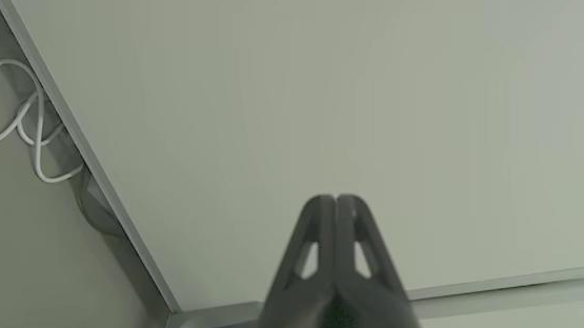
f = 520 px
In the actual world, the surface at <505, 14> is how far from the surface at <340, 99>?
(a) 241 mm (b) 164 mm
(a) 241 mm
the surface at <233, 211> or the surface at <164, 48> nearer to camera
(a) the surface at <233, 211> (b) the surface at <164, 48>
(b) the surface at <164, 48>
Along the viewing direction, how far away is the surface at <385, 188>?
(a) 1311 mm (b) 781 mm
(b) 781 mm
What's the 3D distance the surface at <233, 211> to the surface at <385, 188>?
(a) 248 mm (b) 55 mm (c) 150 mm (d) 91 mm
(a) 248 mm
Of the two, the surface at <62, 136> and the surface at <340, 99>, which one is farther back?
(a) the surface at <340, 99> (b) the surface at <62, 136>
(b) the surface at <62, 136>
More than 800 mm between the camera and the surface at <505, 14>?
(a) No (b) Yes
(a) No
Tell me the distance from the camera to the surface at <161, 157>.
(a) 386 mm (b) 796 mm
(b) 796 mm
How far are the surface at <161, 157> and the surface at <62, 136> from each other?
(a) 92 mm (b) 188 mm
(b) 188 mm
